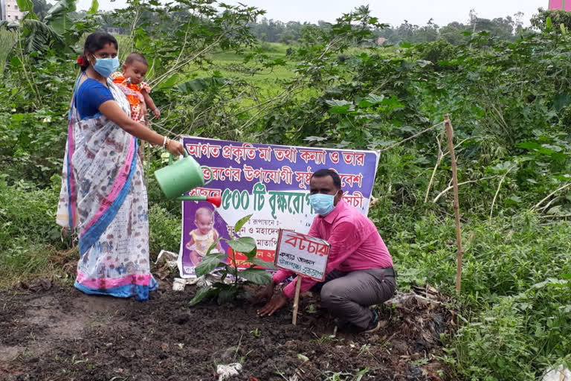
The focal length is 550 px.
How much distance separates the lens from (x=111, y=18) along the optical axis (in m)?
8.50

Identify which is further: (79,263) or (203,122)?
(203,122)

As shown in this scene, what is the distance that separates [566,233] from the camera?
441 cm

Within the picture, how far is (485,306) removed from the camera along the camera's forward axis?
3469mm

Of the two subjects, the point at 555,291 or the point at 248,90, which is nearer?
the point at 555,291

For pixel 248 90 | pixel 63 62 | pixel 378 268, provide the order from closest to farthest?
pixel 378 268, pixel 248 90, pixel 63 62

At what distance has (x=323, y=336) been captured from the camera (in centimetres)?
319

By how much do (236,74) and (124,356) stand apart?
5.15 metres

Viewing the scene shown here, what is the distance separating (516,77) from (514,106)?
511 millimetres

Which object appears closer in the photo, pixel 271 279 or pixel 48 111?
pixel 271 279

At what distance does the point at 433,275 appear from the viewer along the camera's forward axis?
3.89m

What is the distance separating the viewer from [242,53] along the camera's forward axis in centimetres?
729

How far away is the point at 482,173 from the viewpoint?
5723 millimetres

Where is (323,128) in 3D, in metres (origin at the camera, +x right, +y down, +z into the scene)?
(0.44, -0.73, 6.49)

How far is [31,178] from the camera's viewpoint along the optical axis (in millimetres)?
5934

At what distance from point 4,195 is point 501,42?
583cm

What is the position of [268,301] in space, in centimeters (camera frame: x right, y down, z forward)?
(-11, 71, 357)

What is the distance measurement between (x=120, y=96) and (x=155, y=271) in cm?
143

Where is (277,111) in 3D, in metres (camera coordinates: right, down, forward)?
(-0.10, -0.98, 6.79)

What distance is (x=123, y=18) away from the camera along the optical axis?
24.3ft

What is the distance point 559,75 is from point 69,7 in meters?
7.49

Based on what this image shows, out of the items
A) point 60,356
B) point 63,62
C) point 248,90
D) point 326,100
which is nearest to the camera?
point 60,356

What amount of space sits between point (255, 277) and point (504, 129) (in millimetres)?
4310
